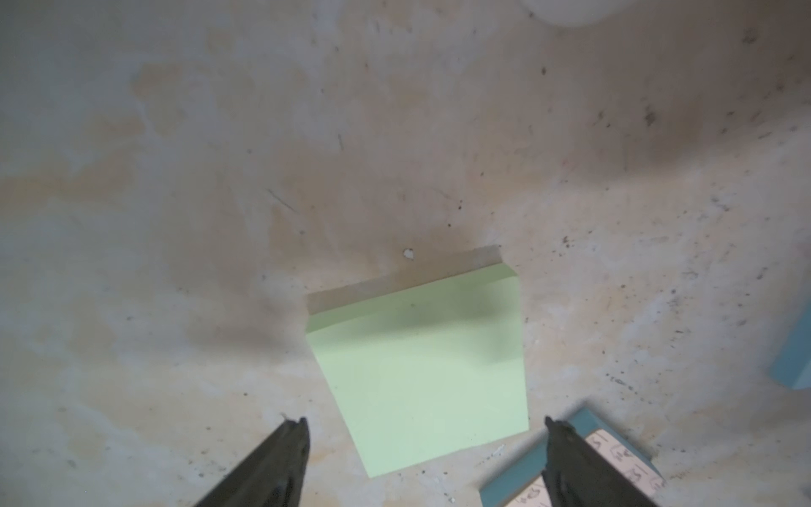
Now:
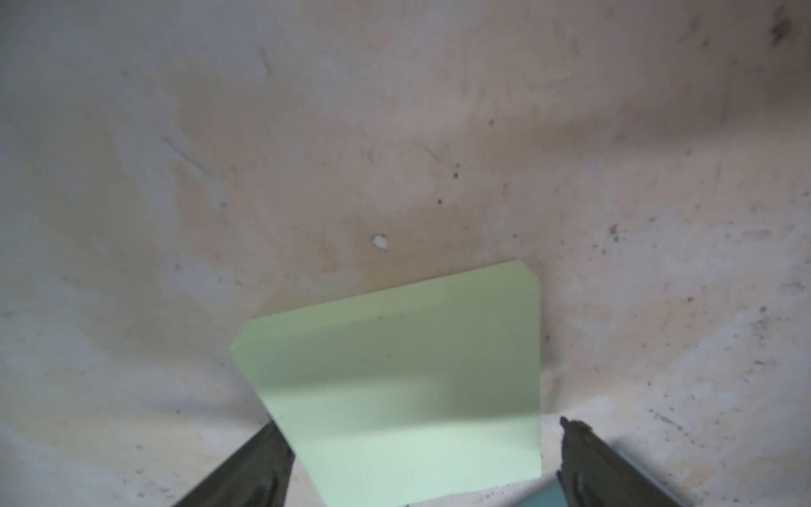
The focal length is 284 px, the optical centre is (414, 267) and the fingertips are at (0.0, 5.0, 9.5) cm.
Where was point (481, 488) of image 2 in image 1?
[484, 442]
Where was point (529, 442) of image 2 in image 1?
[519, 404]
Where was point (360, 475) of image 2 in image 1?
[392, 432]
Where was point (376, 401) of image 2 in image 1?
[408, 368]
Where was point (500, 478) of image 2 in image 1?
[498, 433]
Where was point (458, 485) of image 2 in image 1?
[466, 438]
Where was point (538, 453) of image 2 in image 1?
[526, 415]
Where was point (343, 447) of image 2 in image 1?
[381, 408]
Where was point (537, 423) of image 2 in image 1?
[524, 389]
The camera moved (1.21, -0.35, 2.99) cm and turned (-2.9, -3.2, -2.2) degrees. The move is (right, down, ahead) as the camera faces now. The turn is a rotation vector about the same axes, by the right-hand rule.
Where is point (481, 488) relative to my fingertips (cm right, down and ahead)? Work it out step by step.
In image 1: (484, 442)
Lens distortion: small
With the camera's turn undone = (484, 442) rotated by (2.9, 3.2, 2.2) degrees = (492, 428)
Parallax in y = 428 − 488 = -60 px
Pixels from centre = 428 − 267 = 161 px
Depth = (focal length × move down − pixels from centre × move ahead) ÷ parallax = (284 × (-0.35) − 161 × 2.99) ÷ (-60) = (-99.4 − 481.39) ÷ (-60) = -580.79 ÷ (-60) = 9.7 cm
Right of the camera ≈ 2.3 cm
Down from the camera ≈ 7.0 cm
From the fingertips = (right, down, depth) − fingertips = (2.3, 7.0, 9.7) − (0.0, 5.0, 9.5) = (2.3, 2.0, 0.2) cm
Would the fingertips close on that exact spot? no
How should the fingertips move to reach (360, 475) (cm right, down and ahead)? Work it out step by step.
In image 1: (392, 432)
Lens distortion: small
With the camera's turn undone = (392, 432) rotated by (2.9, 3.2, 2.2) degrees = (402, 412)
Parallax in y = 412 − 475 = -63 px
Pixels from centre = 412 − 267 = 145 px
Depth = (focal length × move down − pixels from centre × move ahead) ÷ parallax = (284 × (-0.35) − 145 × 2.99) ÷ (-63) = (-99.4 − 433.55) ÷ (-63) = -532.95 ÷ (-63) = 8.5 cm
Right of the camera ≈ -1.6 cm
Down from the camera ≈ 5.8 cm
From the fingertips = (right, down, depth) − fingertips = (-1.6, 5.8, 8.5) − (0.0, 5.0, 9.5) = (-1.6, 0.8, -1.0) cm
Would the fingertips close on that exact spot? yes
